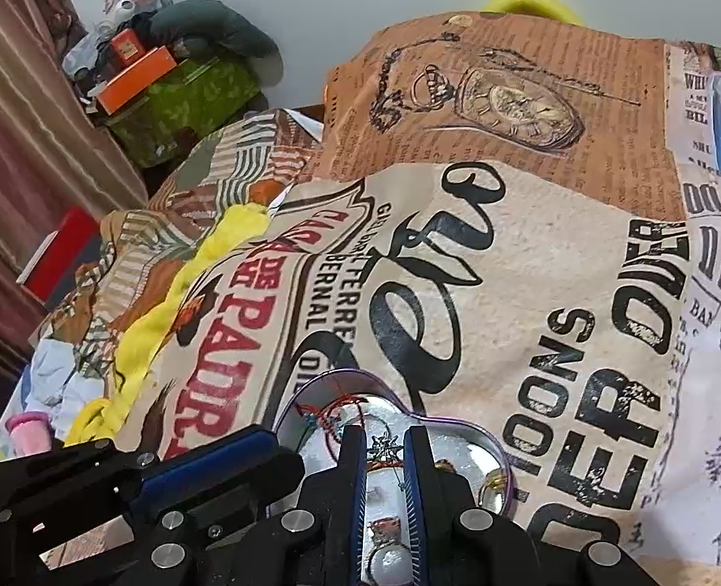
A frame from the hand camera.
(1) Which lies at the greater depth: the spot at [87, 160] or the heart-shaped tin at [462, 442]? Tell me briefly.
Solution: Farther: the spot at [87, 160]
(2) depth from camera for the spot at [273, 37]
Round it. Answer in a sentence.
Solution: I'd estimate 131 centimetres.
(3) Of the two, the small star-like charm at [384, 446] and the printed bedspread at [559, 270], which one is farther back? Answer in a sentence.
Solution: The printed bedspread is more distant.
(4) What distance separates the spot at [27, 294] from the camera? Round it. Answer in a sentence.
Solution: The camera is 86 centimetres from the spot at [27, 294].
